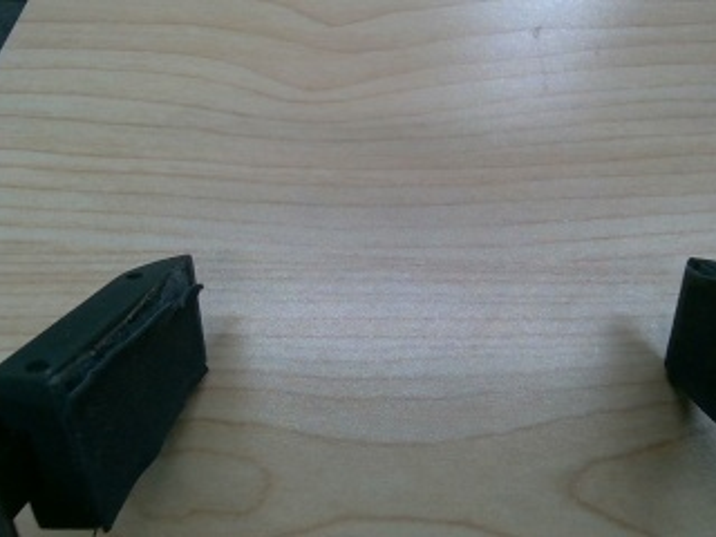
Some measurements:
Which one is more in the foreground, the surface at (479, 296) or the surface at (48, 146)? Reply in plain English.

Looks like the surface at (479, 296).

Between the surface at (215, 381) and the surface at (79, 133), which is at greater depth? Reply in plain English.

That would be the surface at (79, 133).

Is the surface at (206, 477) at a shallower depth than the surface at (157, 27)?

Yes.

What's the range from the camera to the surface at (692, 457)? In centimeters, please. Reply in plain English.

Roughly 8.5 centimetres from the viewpoint.

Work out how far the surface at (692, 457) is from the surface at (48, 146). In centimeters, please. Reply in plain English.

15.6 centimetres or so.

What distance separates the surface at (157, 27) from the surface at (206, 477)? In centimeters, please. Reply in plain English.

It's about 12.0 centimetres.

